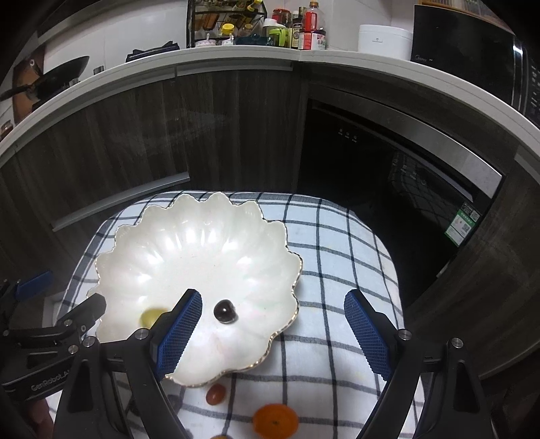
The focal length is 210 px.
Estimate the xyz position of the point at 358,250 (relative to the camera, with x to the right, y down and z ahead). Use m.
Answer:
(0.147, 0.030, 0.333)

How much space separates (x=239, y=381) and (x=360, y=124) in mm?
562

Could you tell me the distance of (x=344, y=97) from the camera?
1.430ft

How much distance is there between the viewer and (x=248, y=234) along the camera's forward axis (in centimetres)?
31.1

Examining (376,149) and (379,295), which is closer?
(379,295)

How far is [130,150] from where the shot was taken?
461mm

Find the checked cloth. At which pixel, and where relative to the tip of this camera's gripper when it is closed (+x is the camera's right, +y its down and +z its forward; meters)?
(338,243), offset (0.111, -0.018, 0.216)

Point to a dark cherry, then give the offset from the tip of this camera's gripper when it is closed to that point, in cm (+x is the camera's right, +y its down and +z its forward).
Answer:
[225,311], offset (-5.7, 5.7, 10.2)

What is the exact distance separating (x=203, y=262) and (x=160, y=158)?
420 millimetres

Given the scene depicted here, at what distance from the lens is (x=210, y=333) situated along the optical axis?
0.228 meters

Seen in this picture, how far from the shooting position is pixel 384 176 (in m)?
0.430

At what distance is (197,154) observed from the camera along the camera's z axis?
1.912ft

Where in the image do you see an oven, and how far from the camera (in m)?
[388,176], 0.418 m

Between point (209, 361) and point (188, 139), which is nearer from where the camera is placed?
point (209, 361)

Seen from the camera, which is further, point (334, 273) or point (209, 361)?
point (334, 273)

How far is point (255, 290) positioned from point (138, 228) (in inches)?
8.24

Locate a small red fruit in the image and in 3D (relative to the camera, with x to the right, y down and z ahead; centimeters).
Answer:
(216, 394), at (-6.1, 17.4, 16.8)

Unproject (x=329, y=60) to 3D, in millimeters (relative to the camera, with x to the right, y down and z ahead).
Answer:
(147, -441, 382)

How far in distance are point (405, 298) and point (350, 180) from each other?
1.192 feet

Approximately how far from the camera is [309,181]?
2.375ft

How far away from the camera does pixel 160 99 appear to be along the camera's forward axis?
0.412m
